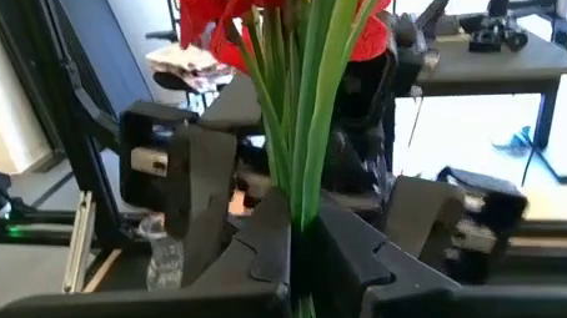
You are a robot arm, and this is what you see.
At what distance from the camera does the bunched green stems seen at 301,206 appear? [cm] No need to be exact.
The camera is 9 centimeters from the bunched green stems seen at 301,206.
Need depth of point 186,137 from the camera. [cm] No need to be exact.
Maybe 17 centimeters.
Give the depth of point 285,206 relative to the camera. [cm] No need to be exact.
Around 9 centimeters.
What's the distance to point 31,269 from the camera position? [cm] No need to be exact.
Looks like 188 centimeters.
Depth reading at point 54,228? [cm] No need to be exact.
The depth is 69 centimeters.
